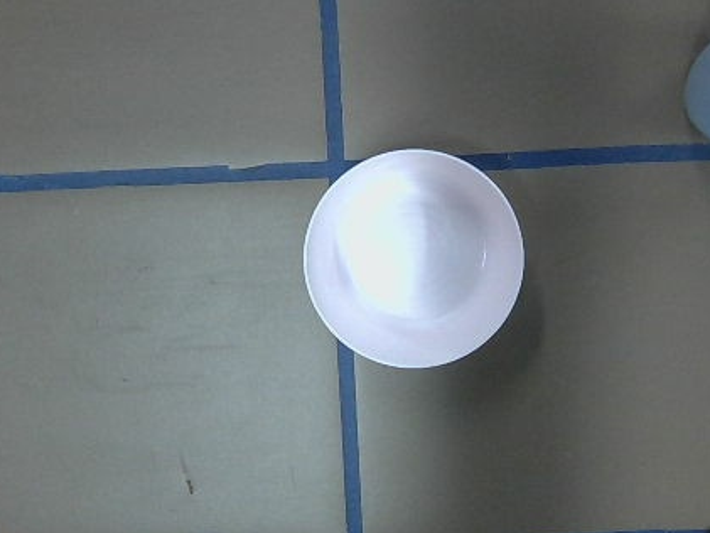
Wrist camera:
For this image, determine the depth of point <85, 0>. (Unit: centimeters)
It's roughly 45.9 cm from the lens.

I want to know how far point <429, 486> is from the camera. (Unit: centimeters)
It's about 48.4 cm away.

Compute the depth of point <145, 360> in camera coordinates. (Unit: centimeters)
It's 48.7 cm away.

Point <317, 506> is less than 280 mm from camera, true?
no

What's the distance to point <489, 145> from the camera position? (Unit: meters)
It's 0.451 m away.

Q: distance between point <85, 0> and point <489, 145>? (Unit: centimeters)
Just about 24.7 cm.

